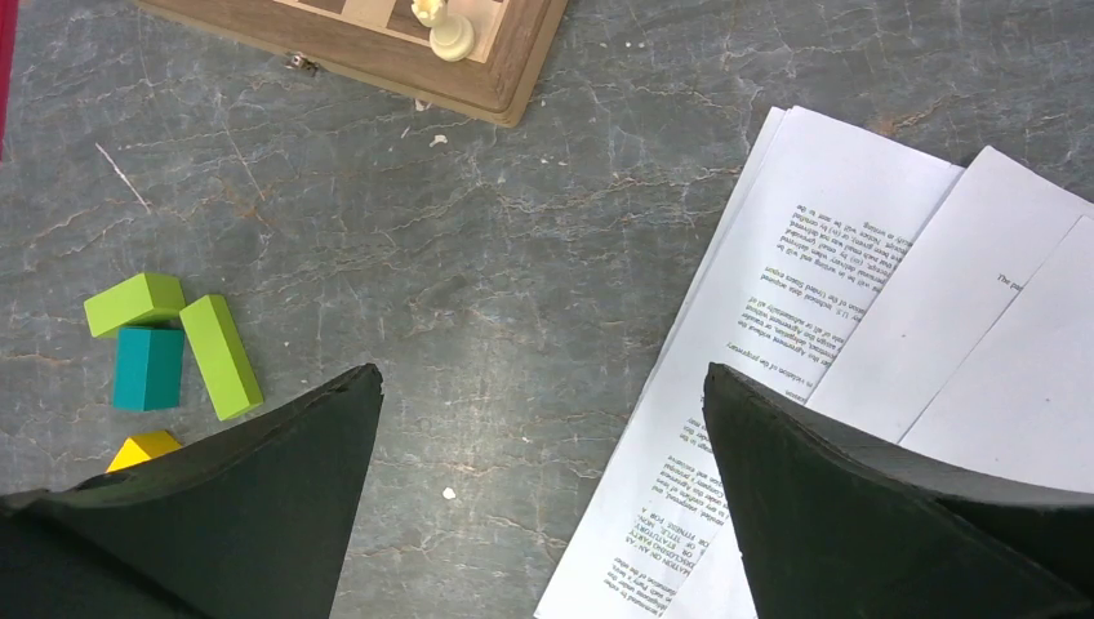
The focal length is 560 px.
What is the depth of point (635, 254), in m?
0.297
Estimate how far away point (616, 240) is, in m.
0.299
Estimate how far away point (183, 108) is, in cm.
36.7
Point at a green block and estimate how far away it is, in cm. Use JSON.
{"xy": [207, 316], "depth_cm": 34.1}
